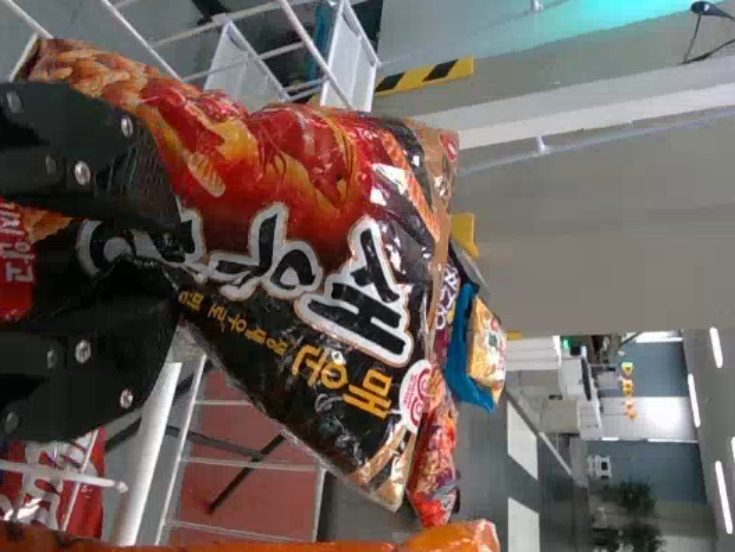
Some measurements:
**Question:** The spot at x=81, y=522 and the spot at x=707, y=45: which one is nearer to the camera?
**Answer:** That's the spot at x=81, y=522.

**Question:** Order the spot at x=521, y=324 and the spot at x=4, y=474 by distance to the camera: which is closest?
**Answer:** The spot at x=4, y=474 is closest.

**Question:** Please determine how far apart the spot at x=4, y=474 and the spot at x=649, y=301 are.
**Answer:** I get 1.75 m.

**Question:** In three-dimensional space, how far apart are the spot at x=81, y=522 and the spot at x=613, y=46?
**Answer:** Estimated: 1.78 m.

